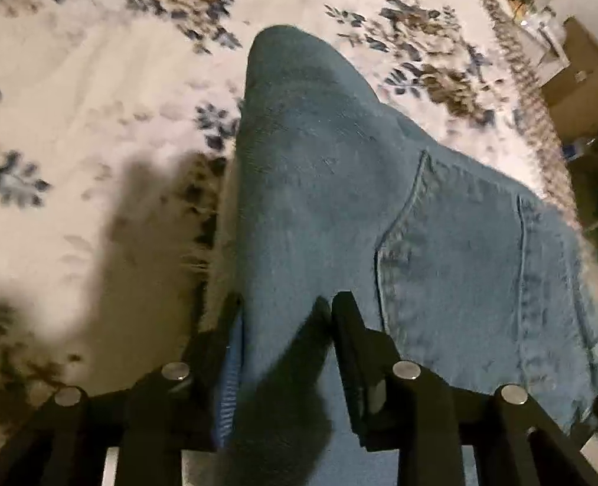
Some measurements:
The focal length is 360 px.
Which sits closer to the camera, the bed at 48,101 or the jeans at 330,182, in this frame?

The jeans.

What's the z-distance of point 220,183 from the camera?

0.349 m.

Estimate the distance from the camera to point 382,266.

0.152 m.

Depth reading at point 336,270?

0.139 m.

Check whether point 280,69 lies at a greater depth than point 564,52. Yes or no?

No.

How far away does point 71,101 sit from the point where this was shot?

0.310 m.

How far away does point 560,395 sit from the point where this was shot?

0.171 m.

